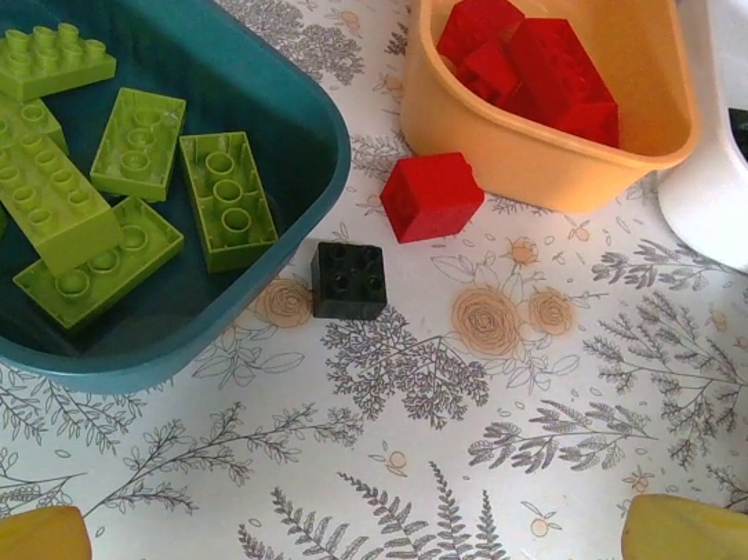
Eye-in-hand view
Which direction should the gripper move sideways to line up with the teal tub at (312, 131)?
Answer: left
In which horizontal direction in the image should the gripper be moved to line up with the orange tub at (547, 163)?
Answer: right
